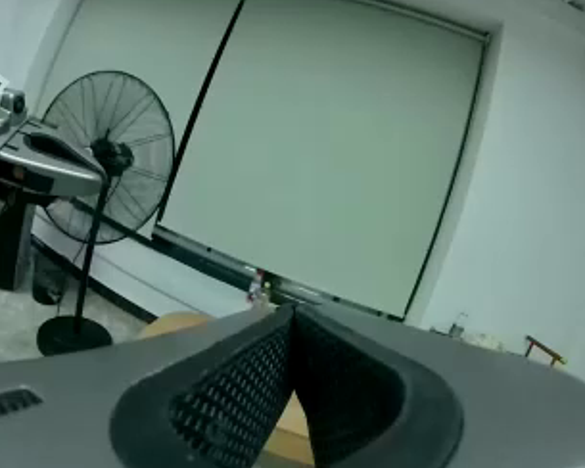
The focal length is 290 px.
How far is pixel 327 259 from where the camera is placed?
1.813m

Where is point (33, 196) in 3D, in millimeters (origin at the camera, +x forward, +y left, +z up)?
(231, 255, 23)

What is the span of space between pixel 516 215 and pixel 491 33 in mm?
1201

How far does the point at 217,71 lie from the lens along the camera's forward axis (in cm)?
170.0

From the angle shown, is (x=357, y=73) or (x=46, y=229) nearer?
(x=357, y=73)

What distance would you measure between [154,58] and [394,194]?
1945mm

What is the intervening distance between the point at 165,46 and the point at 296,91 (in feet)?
3.493

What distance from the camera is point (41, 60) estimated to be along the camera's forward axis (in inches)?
70.21

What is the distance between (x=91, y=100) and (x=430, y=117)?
1839 mm

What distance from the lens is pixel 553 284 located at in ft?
4.681

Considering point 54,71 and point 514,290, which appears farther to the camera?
point 54,71

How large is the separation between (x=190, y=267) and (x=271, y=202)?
0.781 meters

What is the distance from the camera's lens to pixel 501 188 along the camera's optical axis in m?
1.396

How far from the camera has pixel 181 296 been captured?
179.4cm

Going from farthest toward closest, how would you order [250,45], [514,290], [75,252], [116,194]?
[75,252]
[250,45]
[514,290]
[116,194]

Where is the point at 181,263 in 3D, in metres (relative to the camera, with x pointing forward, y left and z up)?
(2.053, 0.795, -0.231)

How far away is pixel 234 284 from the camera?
80.26 inches

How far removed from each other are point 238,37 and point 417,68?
3.997ft

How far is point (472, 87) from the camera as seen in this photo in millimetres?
1503

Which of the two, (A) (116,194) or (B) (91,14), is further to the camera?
(B) (91,14)

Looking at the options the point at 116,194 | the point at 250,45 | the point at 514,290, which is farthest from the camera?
the point at 250,45

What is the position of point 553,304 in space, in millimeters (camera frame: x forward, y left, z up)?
(1444, -1573, -515)

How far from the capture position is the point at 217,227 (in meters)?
1.872
